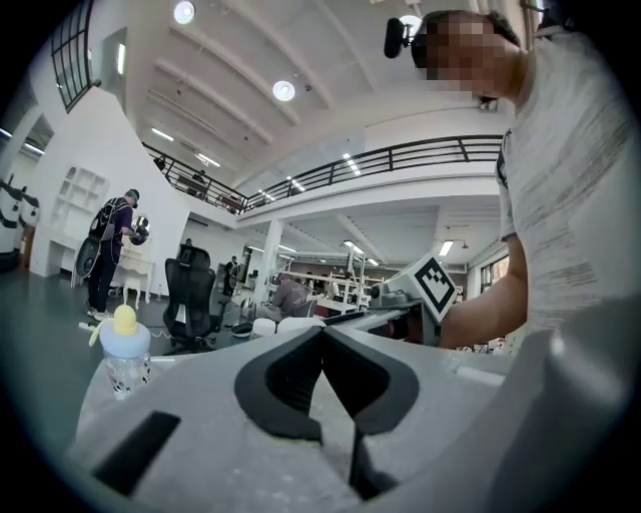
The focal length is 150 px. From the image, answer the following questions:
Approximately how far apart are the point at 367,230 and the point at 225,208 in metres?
4.872

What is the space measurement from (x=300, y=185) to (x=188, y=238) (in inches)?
162.82

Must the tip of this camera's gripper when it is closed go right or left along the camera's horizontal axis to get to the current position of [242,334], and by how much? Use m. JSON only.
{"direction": "left", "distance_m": 1.206}

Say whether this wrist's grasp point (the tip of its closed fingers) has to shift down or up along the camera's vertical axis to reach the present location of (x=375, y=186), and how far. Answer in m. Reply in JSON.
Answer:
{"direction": "up", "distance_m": 1.111}

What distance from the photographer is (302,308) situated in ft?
6.583

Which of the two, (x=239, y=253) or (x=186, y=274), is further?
(x=239, y=253)

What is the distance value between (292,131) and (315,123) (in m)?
1.112

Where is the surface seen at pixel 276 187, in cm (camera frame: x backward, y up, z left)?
(-454.4, 209.8, 143.6)

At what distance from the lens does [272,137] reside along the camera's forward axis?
16.870 ft

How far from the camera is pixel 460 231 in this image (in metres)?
2.726

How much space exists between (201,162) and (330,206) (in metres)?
7.396

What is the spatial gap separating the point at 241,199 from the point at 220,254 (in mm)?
2384

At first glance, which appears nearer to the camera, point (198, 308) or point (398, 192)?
point (198, 308)

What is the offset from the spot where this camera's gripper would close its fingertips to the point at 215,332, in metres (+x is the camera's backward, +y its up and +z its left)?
(-1.137, -0.751, 1.079)

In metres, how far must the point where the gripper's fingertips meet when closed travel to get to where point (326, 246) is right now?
5.698

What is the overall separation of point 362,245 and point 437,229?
2.425 meters

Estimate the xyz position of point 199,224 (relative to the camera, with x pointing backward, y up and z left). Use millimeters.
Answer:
(-4430, 985, 4272)

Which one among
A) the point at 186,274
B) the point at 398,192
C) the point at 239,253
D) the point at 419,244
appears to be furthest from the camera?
the point at 239,253

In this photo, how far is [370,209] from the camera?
7.943ft

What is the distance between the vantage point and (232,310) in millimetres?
3232

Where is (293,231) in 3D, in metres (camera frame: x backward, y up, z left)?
(-4.750, 0.672, 0.881)

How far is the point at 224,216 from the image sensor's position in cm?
456.8

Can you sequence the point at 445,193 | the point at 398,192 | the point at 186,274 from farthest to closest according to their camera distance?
1. the point at 398,192
2. the point at 445,193
3. the point at 186,274

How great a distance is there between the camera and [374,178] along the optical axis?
219.9cm

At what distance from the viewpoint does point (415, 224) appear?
120.84 inches

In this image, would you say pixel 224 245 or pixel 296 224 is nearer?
pixel 296 224

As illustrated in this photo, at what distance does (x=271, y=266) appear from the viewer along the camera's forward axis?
3.466 metres
